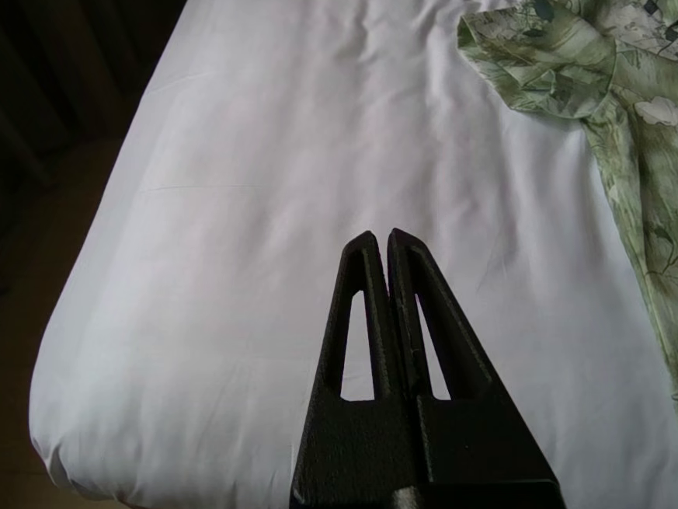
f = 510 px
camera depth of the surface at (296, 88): 483 mm
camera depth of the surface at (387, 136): 443 mm
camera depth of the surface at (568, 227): 380 mm
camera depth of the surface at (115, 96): 1430 mm
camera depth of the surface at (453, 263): 362 mm
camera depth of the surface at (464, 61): 520 mm
